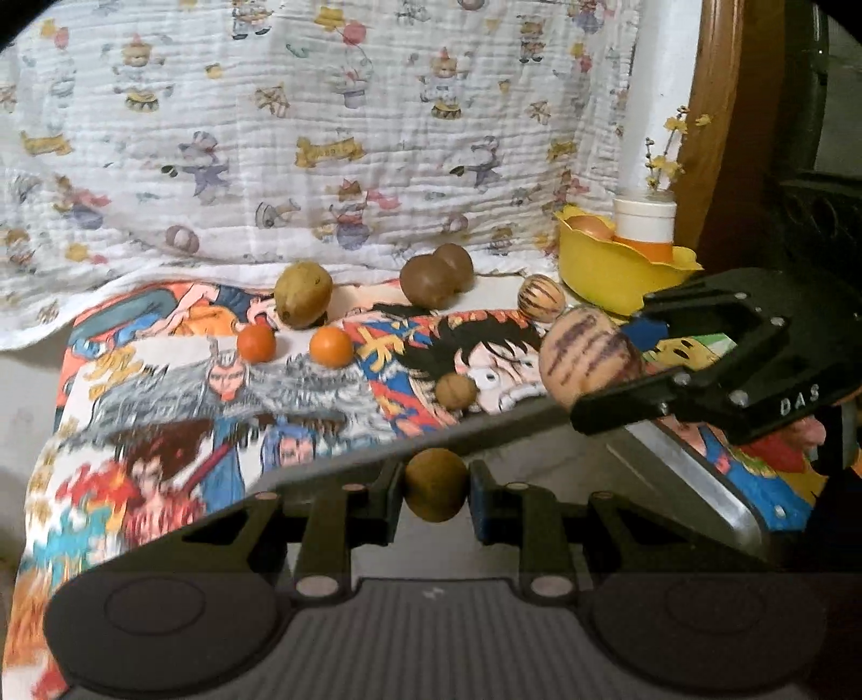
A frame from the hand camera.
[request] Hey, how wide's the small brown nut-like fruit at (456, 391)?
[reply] Approximately 1.2 in
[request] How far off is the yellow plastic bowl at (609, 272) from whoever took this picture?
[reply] Approximately 17.1 in
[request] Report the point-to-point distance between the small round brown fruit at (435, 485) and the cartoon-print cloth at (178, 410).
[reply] Approximately 8.2 in
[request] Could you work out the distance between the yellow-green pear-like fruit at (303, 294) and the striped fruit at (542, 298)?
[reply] Approximately 9.6 in
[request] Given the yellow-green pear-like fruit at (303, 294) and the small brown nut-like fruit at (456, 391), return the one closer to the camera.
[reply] The small brown nut-like fruit
